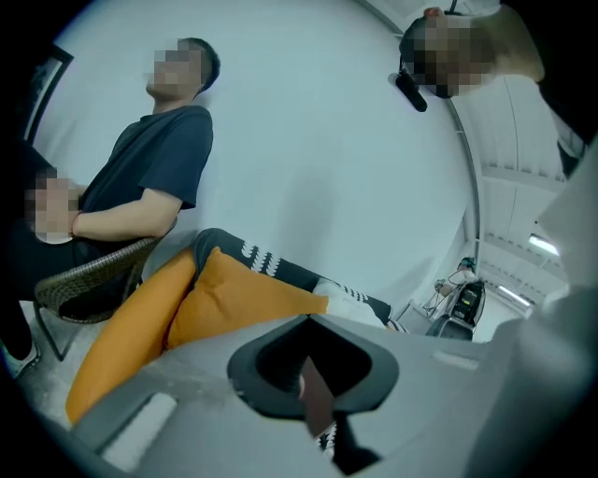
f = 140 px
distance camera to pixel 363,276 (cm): 86.9
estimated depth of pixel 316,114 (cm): 49.3
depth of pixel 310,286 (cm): 67.3
